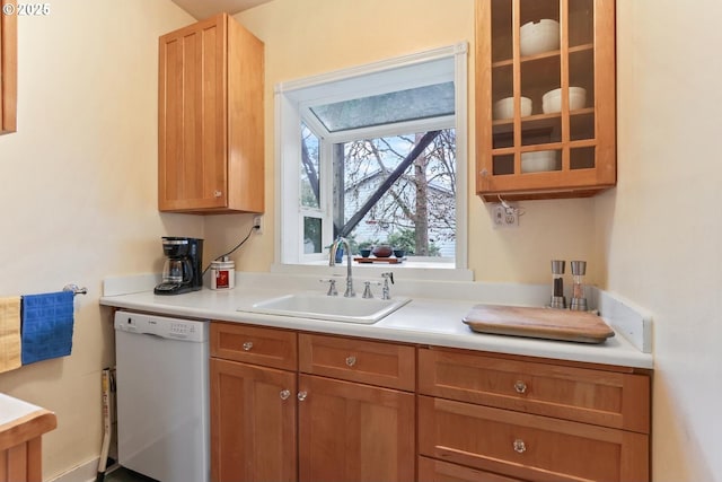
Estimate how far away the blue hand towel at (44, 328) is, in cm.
146.2
